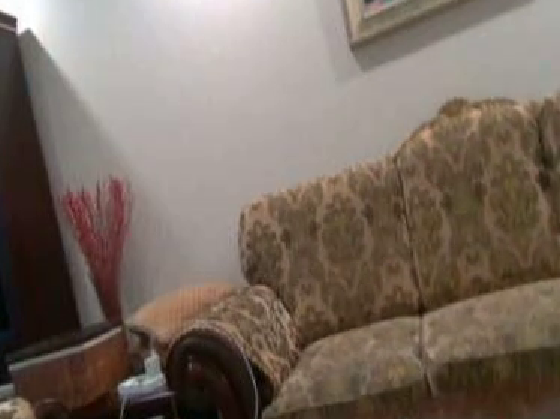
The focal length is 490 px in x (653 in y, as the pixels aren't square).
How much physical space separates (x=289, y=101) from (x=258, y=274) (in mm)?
701

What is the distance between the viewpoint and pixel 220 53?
253.3cm

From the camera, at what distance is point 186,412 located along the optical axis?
65.91 inches

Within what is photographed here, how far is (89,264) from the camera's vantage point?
2.502 metres

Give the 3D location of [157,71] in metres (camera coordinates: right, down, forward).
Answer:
(-0.654, -0.547, 2.613)

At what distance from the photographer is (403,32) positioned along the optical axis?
7.639ft

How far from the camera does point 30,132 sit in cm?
270.8

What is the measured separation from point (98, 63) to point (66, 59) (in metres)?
0.207

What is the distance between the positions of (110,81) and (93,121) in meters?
0.196

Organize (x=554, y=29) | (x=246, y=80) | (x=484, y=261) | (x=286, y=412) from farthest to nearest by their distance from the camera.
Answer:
(x=246, y=80)
(x=554, y=29)
(x=484, y=261)
(x=286, y=412)

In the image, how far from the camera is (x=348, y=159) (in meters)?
2.390

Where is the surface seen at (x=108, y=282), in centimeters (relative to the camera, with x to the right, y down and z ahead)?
(-91.0, 28.9, 250.8)

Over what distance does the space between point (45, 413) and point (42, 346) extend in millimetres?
818

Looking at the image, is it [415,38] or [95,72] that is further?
[95,72]

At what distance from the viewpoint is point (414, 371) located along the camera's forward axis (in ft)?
4.679

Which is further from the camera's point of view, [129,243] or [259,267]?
[129,243]

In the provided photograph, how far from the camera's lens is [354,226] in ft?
6.805

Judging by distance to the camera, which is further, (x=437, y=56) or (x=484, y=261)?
(x=437, y=56)

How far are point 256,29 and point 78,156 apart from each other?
1151 mm

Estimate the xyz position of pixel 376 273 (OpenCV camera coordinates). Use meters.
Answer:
(0.395, 0.201, 2.015)

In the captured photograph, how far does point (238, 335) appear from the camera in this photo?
1635 millimetres

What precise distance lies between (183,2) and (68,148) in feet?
3.000

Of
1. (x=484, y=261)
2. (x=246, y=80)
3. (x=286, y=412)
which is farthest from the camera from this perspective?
(x=246, y=80)
